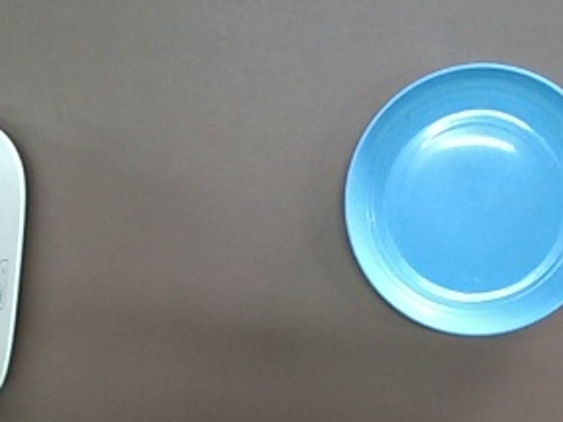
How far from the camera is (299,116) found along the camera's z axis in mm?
591

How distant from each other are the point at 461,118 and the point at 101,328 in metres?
0.325

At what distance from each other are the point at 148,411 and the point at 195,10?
1.026 ft

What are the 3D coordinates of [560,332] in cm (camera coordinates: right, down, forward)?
(22.2, 9.6, 58.2)

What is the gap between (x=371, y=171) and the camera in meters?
0.573

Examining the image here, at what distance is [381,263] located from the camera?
0.577 meters

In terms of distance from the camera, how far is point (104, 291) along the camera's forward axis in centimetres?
61.2

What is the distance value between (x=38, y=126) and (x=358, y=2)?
0.846 feet

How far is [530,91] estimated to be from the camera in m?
0.555

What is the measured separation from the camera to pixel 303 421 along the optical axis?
0.605 m

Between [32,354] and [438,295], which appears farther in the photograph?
[32,354]

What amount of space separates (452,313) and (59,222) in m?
0.312

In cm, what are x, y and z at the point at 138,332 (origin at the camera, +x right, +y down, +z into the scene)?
(-11.4, 9.8, 61.2)

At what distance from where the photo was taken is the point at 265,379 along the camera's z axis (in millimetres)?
606

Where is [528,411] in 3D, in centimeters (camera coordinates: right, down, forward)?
(20.1, 16.1, 58.8)

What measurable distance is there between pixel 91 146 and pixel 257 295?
0.170 meters

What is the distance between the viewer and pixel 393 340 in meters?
0.595

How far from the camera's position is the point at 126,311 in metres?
0.612

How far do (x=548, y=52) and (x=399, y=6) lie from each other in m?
0.116
